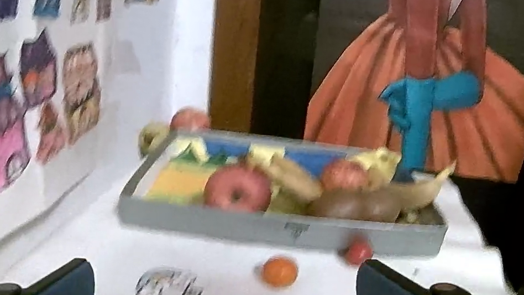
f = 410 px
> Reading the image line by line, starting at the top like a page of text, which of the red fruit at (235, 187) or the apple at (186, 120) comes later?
the red fruit
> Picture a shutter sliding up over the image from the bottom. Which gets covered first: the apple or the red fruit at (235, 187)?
the red fruit
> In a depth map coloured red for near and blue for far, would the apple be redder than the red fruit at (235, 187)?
no
